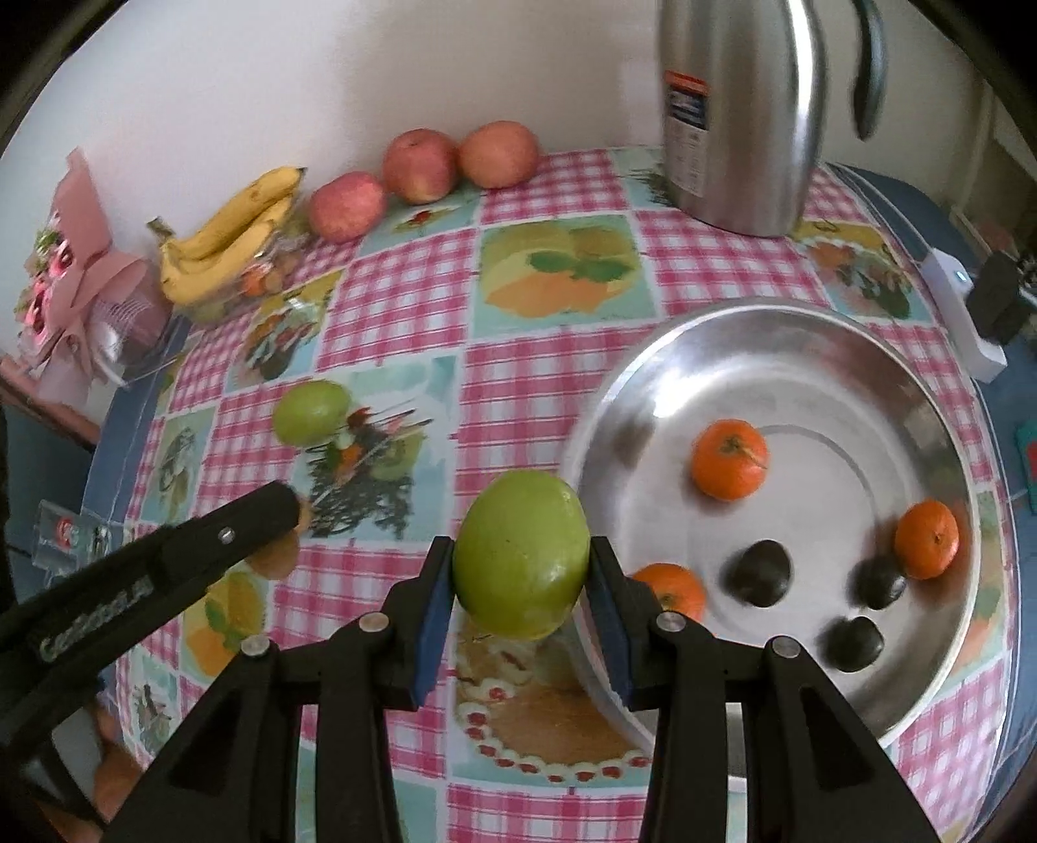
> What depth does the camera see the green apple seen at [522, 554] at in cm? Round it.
Maybe 10 cm.
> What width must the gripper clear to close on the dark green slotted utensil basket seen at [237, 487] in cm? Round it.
I don't see any dark green slotted utensil basket in this image.
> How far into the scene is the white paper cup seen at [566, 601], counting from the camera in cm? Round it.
I can't see the white paper cup here.
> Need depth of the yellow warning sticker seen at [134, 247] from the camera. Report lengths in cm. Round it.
I can't spot any yellow warning sticker.
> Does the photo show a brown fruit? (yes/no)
Yes.
